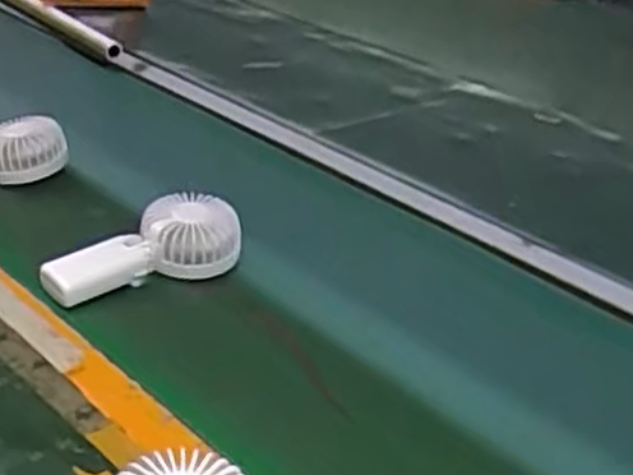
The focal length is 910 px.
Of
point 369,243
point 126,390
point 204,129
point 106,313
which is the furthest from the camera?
point 204,129

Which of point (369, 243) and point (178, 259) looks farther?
point (369, 243)

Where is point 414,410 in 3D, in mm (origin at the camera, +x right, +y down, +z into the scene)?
(66, 122, 662)

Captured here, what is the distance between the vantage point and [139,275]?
29.52 inches

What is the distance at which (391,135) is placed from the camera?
3.765ft

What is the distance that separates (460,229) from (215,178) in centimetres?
29.8

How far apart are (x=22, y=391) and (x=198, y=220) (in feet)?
0.795

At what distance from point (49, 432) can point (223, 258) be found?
0.261 meters

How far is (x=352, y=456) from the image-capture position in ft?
2.087

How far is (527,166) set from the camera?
1.133 meters

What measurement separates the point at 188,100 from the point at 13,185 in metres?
0.328

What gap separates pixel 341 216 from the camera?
957 millimetres

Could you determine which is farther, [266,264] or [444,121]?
[444,121]

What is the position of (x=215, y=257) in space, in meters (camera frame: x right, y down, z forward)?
(-0.087, 0.017, 0.779)

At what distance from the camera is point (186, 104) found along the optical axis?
113.9 centimetres

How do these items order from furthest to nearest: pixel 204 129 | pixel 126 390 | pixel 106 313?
1. pixel 204 129
2. pixel 106 313
3. pixel 126 390

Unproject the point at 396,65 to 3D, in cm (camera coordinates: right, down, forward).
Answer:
(11.1, -25.1, 138.0)

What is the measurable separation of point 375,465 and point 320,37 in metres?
0.890

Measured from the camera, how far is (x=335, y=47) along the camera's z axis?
137.8 cm

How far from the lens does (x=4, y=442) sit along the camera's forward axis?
0.553m

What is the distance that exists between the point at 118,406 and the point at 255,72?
0.782m

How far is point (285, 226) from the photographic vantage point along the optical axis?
3.160ft
